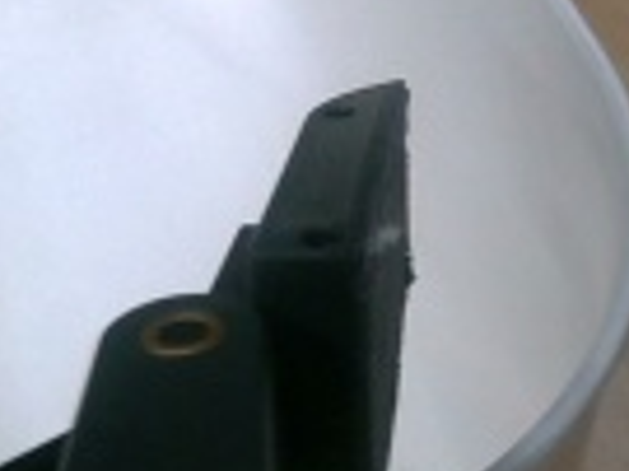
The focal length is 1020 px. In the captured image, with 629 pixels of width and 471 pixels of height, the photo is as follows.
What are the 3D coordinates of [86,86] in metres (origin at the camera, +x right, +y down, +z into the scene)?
(-0.065, -0.044, 0.301)

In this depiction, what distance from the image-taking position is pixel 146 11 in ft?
1.016

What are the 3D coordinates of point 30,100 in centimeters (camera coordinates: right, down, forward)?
(-8.0, -4.0, 30.2)

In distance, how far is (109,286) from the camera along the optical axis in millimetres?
268

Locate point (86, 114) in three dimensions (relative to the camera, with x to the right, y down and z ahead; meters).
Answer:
(-0.063, -0.035, 0.297)

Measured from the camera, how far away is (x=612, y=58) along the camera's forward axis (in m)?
0.280

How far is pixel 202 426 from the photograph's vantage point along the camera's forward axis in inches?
2.53

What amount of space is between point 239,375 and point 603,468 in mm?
174

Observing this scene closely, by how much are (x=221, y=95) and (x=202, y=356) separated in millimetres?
227

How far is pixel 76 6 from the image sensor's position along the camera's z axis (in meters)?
0.314

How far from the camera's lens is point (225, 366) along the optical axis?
69 mm

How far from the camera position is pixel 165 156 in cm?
28.6

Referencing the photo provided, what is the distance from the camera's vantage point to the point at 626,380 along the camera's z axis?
0.232m

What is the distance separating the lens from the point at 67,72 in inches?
11.98

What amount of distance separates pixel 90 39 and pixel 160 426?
259 millimetres
